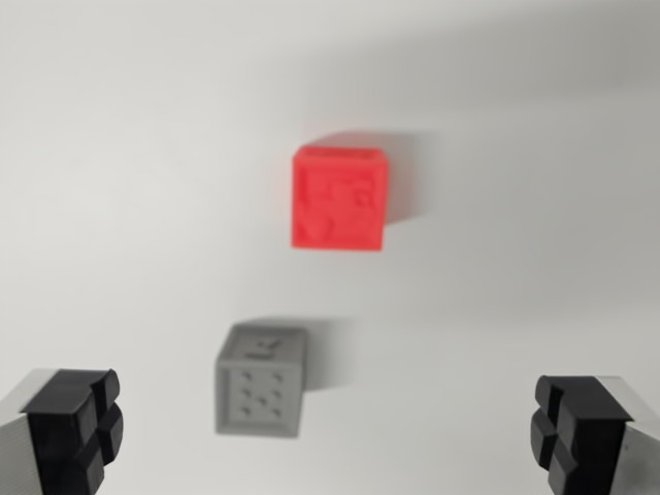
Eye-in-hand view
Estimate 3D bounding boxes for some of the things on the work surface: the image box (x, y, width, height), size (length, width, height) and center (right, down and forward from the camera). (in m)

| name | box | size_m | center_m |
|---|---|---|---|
| red cube block | [292, 146, 96, 105] | [0.055, 0.053, 0.052] | [0.006, -0.033, 0.323] |
| gray cube block | [216, 324, 91, 113] | [0.054, 0.053, 0.054] | [-0.044, 0.089, 0.360] |

